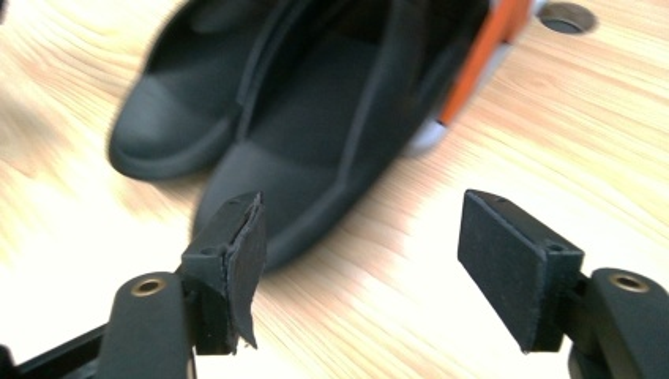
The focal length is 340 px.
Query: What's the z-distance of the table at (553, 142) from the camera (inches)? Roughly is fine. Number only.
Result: 9
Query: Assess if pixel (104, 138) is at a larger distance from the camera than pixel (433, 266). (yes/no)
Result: yes
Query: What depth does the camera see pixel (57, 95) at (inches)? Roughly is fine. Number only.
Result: 11
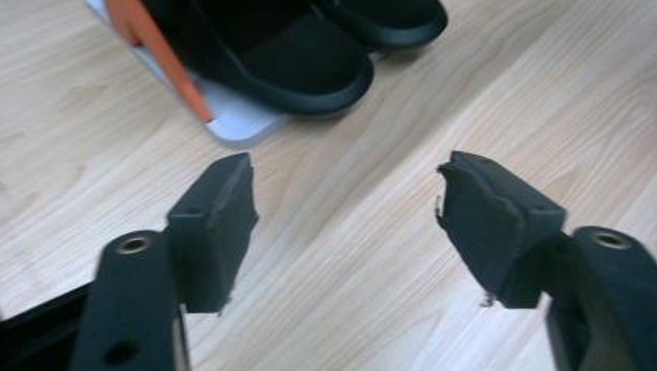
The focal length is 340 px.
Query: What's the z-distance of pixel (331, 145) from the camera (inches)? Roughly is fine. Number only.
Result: 10
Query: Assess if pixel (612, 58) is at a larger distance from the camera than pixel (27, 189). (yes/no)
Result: yes
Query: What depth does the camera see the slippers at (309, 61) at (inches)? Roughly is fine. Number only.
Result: 9
